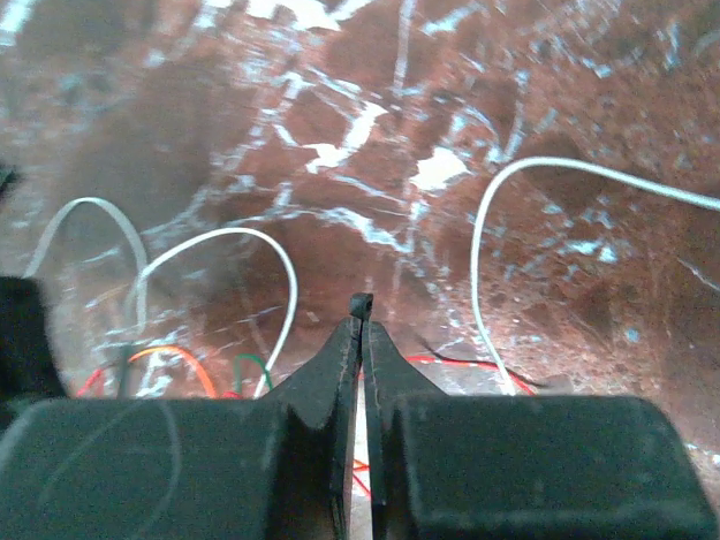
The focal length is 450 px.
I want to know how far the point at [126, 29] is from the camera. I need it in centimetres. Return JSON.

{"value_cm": 25}

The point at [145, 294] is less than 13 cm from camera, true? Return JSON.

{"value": false}

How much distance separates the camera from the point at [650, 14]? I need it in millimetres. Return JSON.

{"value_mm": 148}

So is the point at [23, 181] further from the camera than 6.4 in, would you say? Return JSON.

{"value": true}

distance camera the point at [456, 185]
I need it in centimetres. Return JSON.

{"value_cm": 18}

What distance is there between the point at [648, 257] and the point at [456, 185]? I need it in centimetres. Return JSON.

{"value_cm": 7}

